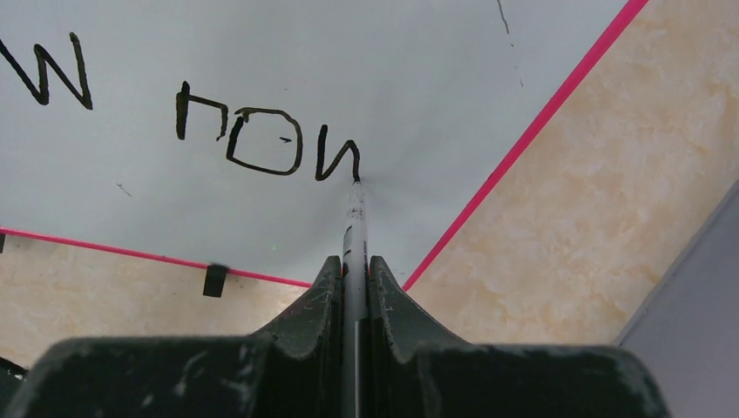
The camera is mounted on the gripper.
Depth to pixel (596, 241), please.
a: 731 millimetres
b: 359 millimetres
b
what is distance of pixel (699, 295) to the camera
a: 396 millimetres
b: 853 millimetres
a
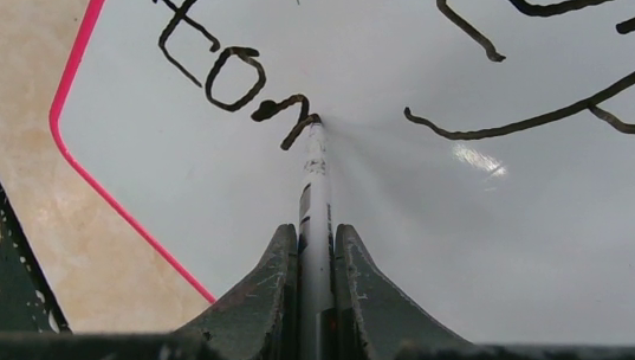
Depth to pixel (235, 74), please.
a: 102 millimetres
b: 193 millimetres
b
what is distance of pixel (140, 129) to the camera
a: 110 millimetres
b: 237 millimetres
b
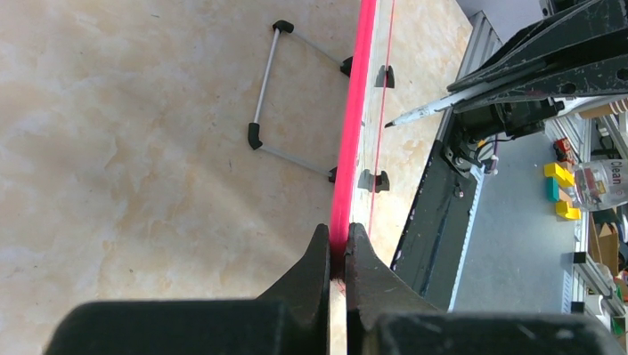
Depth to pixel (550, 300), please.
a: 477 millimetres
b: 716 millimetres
b
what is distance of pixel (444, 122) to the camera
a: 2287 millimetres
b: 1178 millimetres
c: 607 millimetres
c
